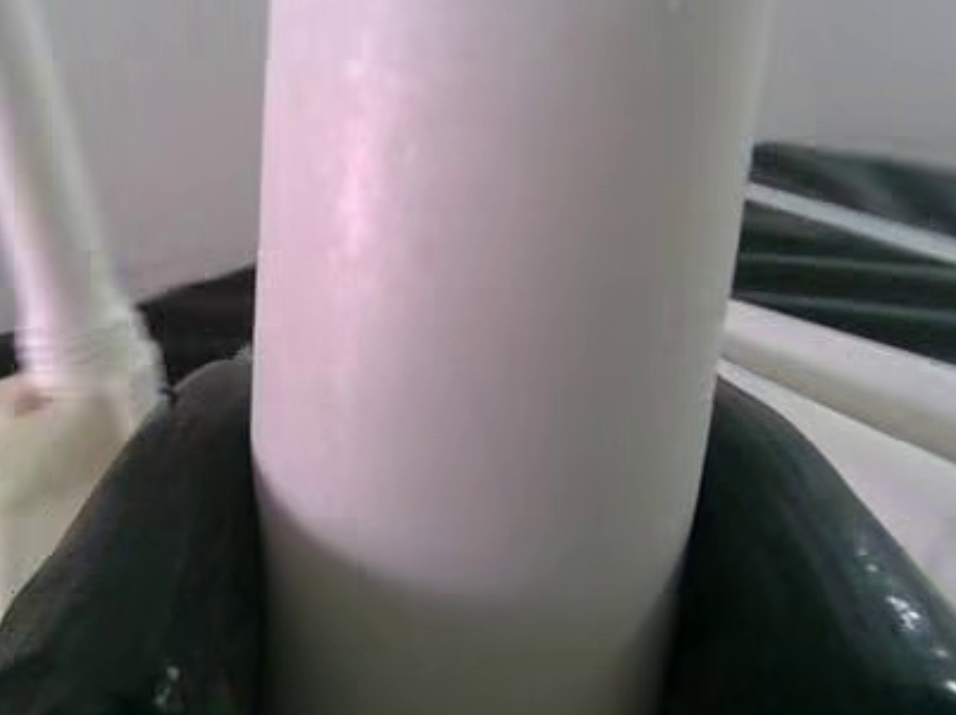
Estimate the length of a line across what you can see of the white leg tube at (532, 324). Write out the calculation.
Physical size ≈ 3.1 cm
Edge pixels: (259, 313), (719, 333)
Apparent size = √((719 - 259)² + (333 - 313)²) = 460 px
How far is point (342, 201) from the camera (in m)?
0.062
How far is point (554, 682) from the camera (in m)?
0.064
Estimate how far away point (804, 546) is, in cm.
6.1
